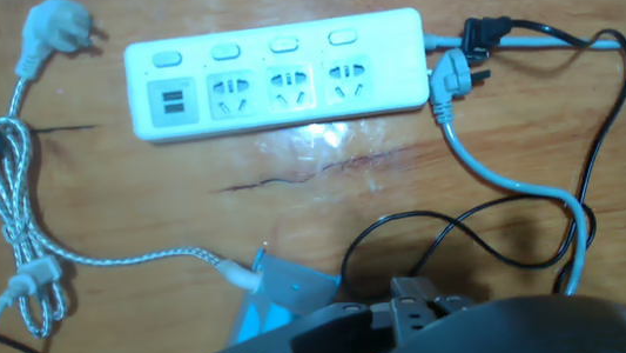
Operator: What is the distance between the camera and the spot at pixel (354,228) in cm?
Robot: 41.0 centimeters.
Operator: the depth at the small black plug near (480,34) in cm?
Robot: 36.3 centimeters.
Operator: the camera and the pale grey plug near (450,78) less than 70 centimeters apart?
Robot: Yep.
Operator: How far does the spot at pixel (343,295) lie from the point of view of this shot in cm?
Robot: 41.0 centimeters.
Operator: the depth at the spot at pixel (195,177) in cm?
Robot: 41.2 centimeters.
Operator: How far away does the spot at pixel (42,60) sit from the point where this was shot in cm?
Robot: 40.7 centimeters.
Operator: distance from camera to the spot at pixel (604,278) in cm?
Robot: 40.7 centimeters.
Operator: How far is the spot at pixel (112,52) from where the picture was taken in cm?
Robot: 41.2 centimeters.
